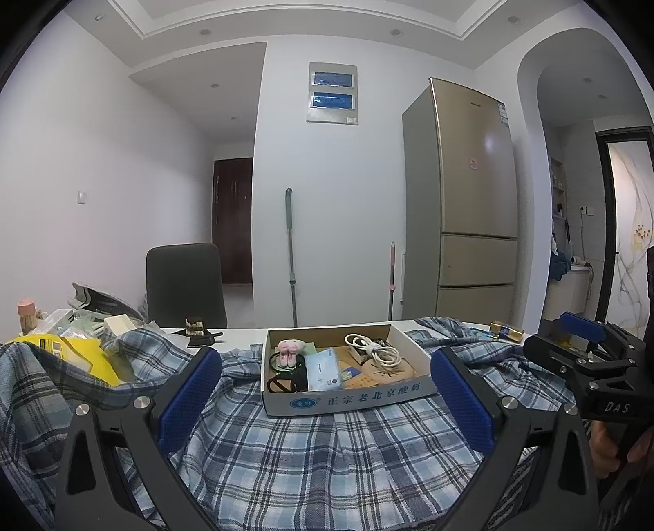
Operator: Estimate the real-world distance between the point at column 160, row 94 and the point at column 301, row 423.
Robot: about 2.96 meters
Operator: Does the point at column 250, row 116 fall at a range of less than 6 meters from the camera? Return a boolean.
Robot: true
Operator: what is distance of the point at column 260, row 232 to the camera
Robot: about 1.45 meters
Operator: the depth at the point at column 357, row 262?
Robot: about 1.53 meters
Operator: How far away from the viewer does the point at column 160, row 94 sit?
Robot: about 1.63 meters
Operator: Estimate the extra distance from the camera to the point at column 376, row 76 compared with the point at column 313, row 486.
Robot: about 1.14 meters
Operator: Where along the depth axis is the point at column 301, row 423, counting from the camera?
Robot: about 0.26 meters
